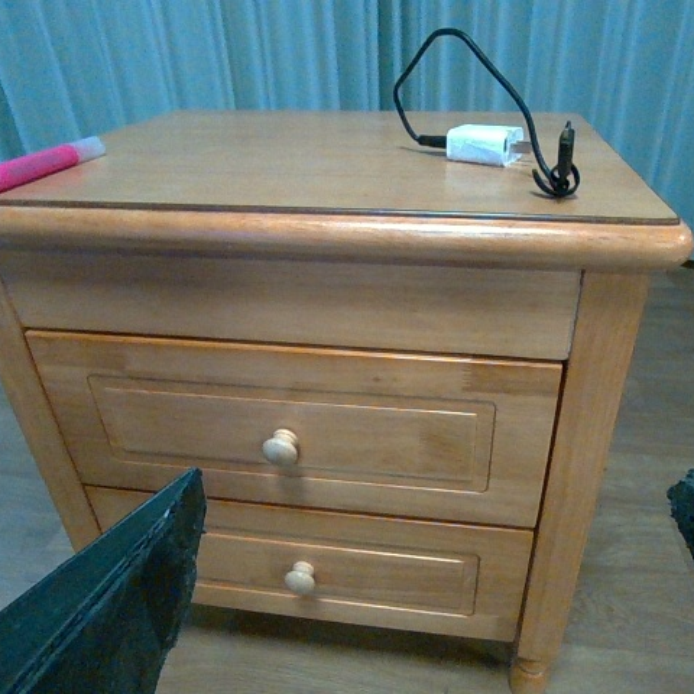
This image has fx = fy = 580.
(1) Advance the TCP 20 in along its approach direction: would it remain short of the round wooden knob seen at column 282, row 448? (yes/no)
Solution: No
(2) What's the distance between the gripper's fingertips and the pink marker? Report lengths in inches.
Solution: Around 15.2 in
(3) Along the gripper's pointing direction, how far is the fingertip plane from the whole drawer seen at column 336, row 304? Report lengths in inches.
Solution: Around 9.6 in
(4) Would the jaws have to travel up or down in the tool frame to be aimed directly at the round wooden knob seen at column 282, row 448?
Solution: Down
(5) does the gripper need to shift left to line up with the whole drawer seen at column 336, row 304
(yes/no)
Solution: Yes
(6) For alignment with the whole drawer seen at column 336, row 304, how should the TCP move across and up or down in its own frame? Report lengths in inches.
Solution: 1.5 in to the left, 3.1 in down
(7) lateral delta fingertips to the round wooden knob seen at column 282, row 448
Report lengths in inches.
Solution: 3.1 in to the left
